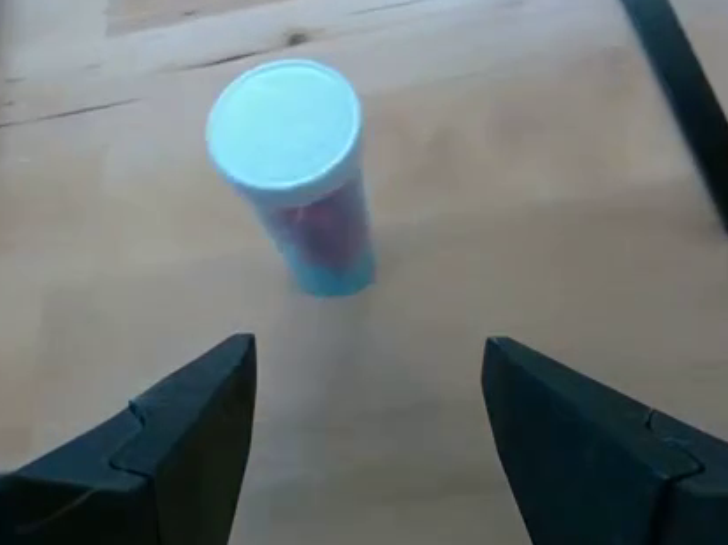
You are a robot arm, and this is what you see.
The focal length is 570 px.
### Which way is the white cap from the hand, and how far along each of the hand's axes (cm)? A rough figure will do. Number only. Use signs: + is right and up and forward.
[-2, +5, +0]

